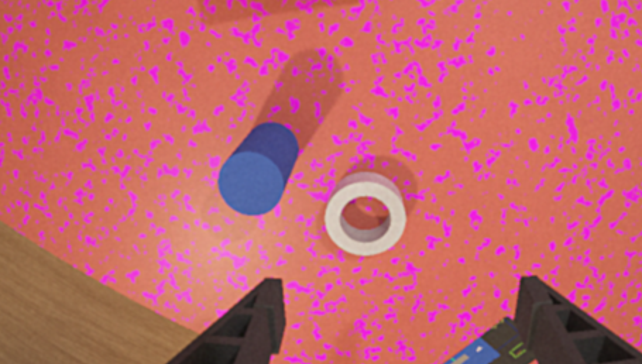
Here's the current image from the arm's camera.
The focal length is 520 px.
closest to lens, the point at x=484, y=299 or the cylinder at x=258, y=170: The cylinder at x=258, y=170.
the point at x=305, y=342 distance from viewpoint: 374 millimeters.
3D dist the cylinder at x=258, y=170 to the point at x=274, y=21: 97 millimeters.
range the point at x=446, y=85 to the point at x=141, y=230: 231 millimeters.
viewer distance to the point at x=572, y=26: 283 millimeters.
